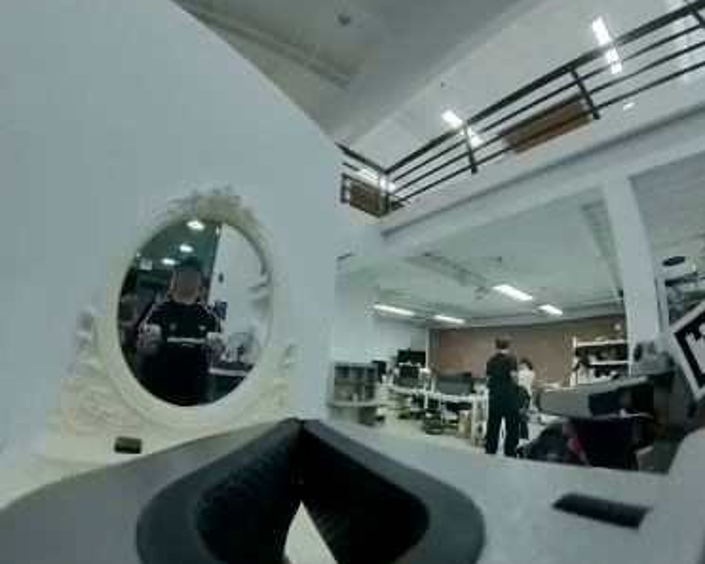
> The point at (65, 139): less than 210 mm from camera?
No.
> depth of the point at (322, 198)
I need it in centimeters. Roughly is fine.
It's 111 cm away.
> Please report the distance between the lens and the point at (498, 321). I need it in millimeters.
5964 mm.
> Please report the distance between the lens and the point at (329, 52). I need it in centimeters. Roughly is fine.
It's 381 cm away.
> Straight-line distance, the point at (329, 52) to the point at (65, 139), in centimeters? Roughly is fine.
I'd say 464 cm.
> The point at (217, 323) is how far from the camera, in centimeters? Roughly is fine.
I'd say 79 cm.
